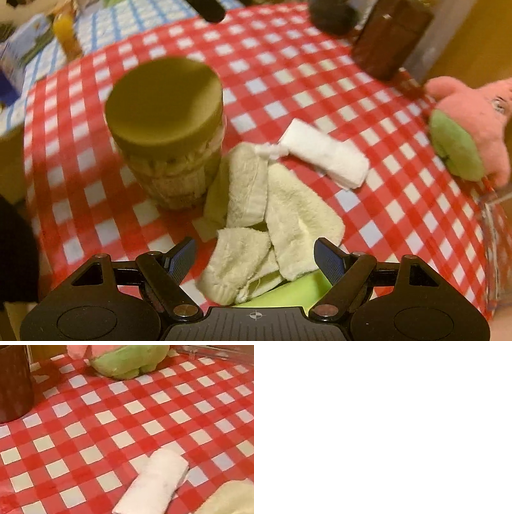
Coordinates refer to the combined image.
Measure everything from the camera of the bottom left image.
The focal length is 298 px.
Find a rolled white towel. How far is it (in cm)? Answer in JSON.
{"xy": [152, 494], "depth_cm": 36.7}
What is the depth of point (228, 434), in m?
0.453
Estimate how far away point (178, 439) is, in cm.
44.8
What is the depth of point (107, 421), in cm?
47.7
